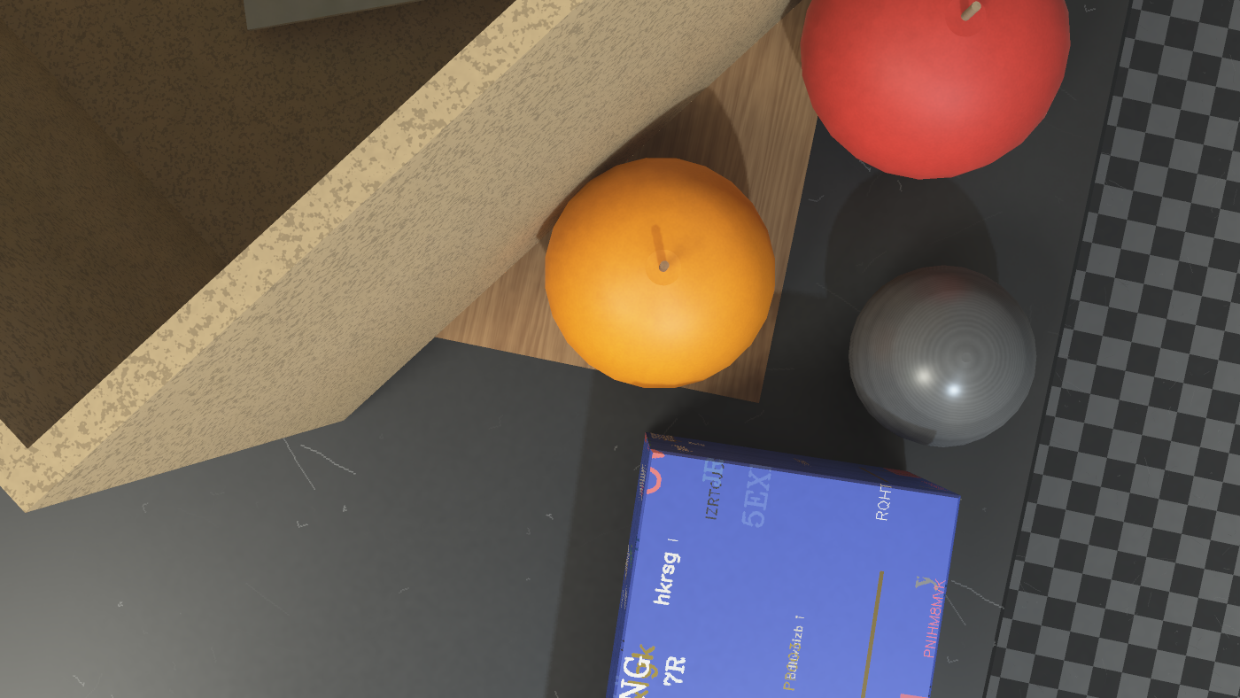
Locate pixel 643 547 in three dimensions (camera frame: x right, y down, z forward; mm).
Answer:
(7, 56, 346)

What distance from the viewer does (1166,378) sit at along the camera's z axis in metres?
1.065

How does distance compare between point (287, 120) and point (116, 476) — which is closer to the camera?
point (116, 476)

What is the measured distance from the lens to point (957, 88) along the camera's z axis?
1.116 feet

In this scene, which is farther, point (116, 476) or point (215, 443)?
point (215, 443)

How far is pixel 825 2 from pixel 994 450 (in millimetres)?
160

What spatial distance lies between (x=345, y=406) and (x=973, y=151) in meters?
0.205

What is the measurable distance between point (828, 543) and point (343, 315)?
16.1 centimetres

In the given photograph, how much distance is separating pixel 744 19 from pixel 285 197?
0.165 m

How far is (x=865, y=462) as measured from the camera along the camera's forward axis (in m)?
0.412

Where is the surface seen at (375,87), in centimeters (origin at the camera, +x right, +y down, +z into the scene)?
(-8.1, -8.7, 40.7)

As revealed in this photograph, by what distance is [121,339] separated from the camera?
0.868 feet

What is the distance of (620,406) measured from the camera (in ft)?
1.351

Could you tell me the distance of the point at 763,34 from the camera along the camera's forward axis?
40.9cm

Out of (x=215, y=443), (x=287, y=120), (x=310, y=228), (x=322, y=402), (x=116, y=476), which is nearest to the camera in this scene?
(x=310, y=228)

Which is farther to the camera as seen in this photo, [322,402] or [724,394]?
[724,394]

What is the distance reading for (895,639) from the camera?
346mm

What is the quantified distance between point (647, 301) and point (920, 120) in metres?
0.093

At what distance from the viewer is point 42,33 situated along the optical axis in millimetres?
406

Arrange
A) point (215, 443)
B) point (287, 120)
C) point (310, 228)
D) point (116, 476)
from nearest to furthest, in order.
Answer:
point (310, 228) < point (116, 476) < point (215, 443) < point (287, 120)

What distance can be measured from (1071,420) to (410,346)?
0.825m

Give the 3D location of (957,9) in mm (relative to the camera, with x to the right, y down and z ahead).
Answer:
(93, -94, 337)

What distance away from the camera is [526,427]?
0.412 meters
